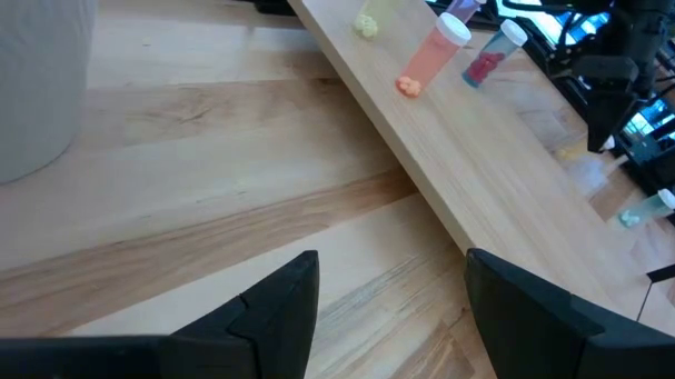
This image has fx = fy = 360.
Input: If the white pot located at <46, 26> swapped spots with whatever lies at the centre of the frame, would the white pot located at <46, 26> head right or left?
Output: right
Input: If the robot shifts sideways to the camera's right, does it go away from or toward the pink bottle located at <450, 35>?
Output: toward
